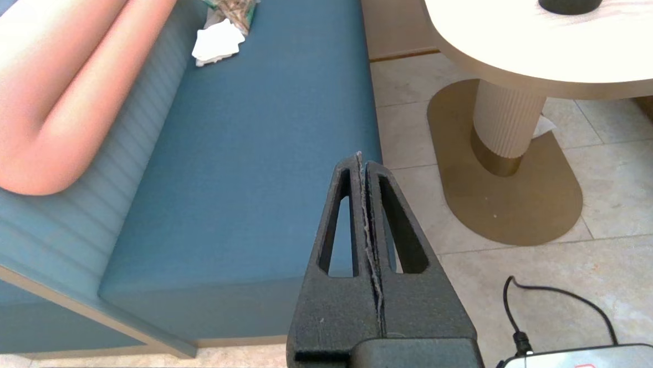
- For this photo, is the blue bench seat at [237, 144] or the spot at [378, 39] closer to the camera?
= blue bench seat at [237, 144]
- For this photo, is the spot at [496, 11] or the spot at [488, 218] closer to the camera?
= spot at [496, 11]
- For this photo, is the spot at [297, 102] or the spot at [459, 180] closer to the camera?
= spot at [297, 102]
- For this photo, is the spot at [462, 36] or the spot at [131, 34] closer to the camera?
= spot at [462, 36]
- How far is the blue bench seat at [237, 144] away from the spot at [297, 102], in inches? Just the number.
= 6.5
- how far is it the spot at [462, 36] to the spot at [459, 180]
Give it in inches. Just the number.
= 32.7
